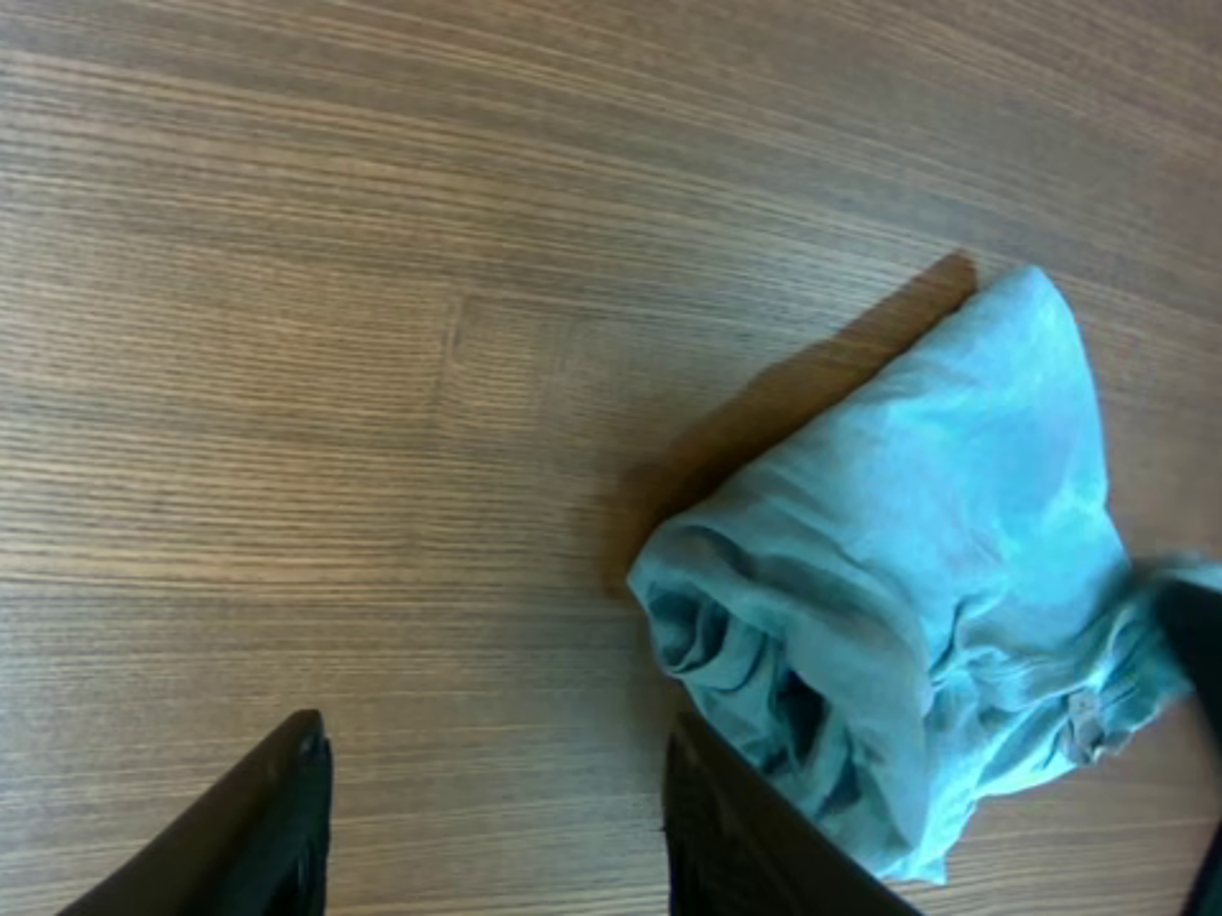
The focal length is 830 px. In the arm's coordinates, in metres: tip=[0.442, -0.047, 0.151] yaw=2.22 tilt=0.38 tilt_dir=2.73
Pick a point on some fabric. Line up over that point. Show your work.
Fabric: at (891, 593)
Spot straight below the gripper: (319, 429)
Gap right in the image ≈ 0.181 m
Gap up in the image ≈ -0.061 m
Image right, in the arm's axes = (cos(yaw), sin(yaw)) = (cos(2.22), sin(2.22)) = (-0.605, 0.797)
Image up, in the arm's axes = (-sin(yaw), cos(yaw)) = (-0.797, -0.605)
Move = gap right * image right + gap up * image up = 0.181 * (-0.605, 0.797) + (-0.061) * (-0.797, -0.605) = (-0.061, 0.181) m
Goal = tip + move = (0.442, -0.047) + (-0.061, 0.181) = (0.381, 0.134) m
Distance to move = sqrt((-0.061)^2 + 0.181^2) = 0.191 m
Lined up already (within 0.02 m)? 0.191 >= 0.02, so no
